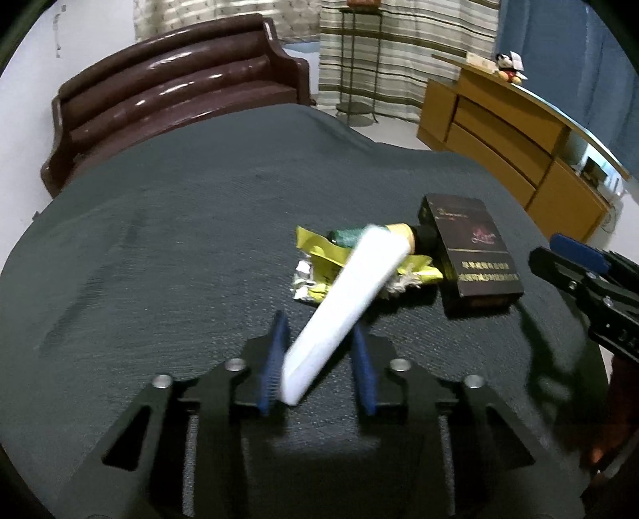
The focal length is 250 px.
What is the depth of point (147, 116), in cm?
117.1
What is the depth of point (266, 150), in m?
0.28
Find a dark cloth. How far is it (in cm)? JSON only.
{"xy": [165, 258], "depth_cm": 15.5}
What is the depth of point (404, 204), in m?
0.19
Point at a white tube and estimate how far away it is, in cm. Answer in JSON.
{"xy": [378, 253], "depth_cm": 11.4}
